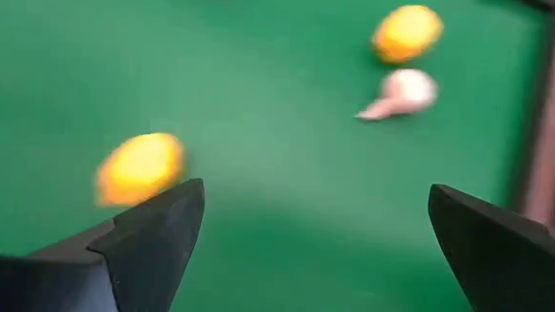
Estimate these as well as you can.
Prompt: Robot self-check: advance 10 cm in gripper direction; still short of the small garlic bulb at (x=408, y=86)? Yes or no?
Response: yes

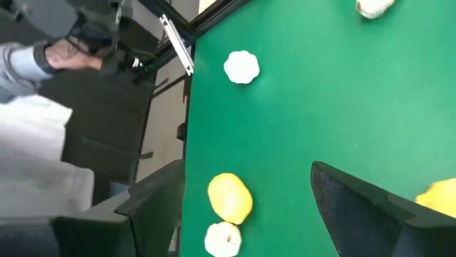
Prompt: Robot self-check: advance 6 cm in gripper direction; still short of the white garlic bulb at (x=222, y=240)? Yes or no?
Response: yes

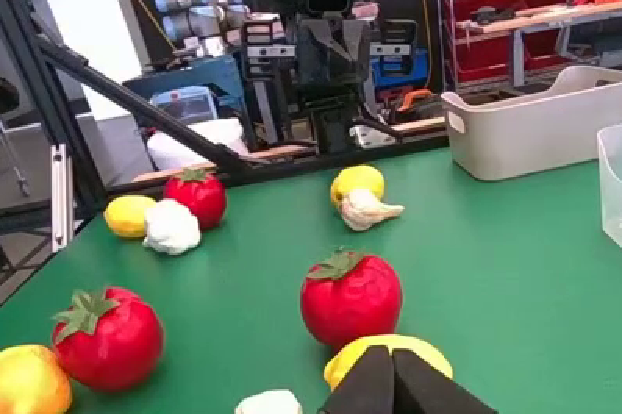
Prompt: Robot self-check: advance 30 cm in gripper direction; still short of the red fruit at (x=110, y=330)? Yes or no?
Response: no

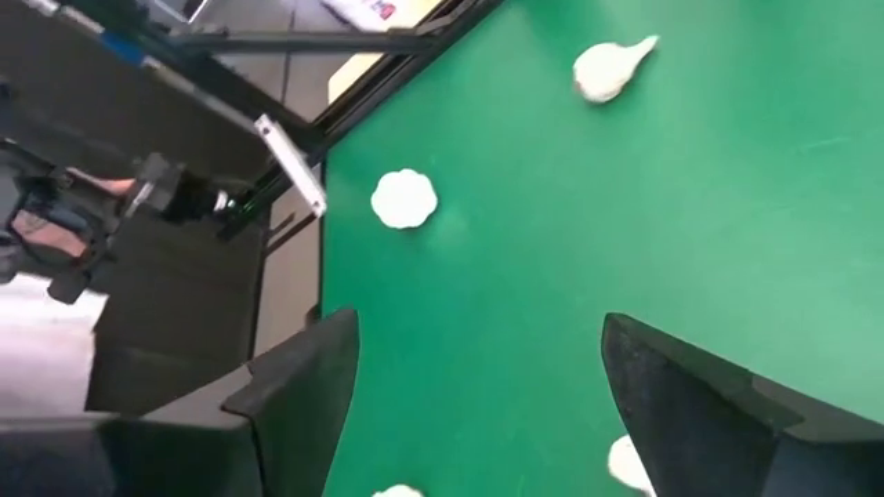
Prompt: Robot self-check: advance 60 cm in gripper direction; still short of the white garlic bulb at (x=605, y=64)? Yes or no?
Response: no

